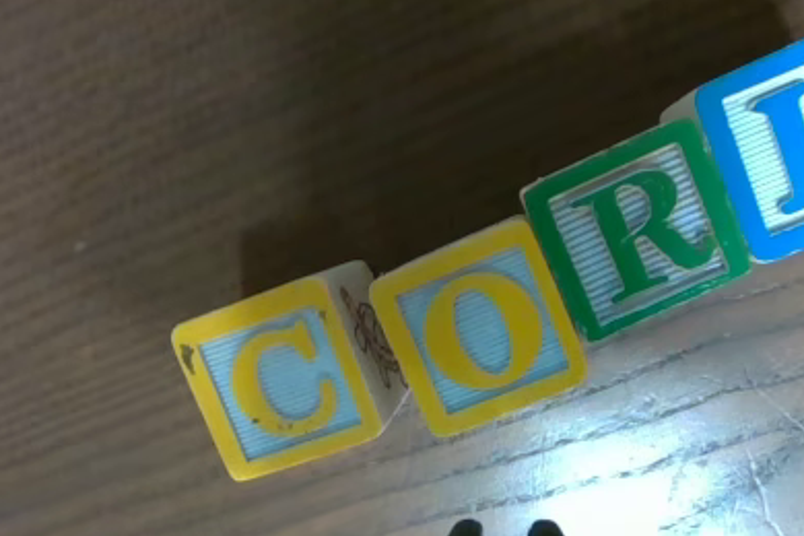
If the photo were cut along a vertical line running between the green block at 631,219 and the yellow-edged block at 466,302, which piece would hold the yellow-edged block at 466,302, the left or right one?
Answer: left
In a horizontally flipped copy of this photo, which side would the yellow-edged block at 466,302 be on compared with the green block at 631,219, right or left?
Answer: right
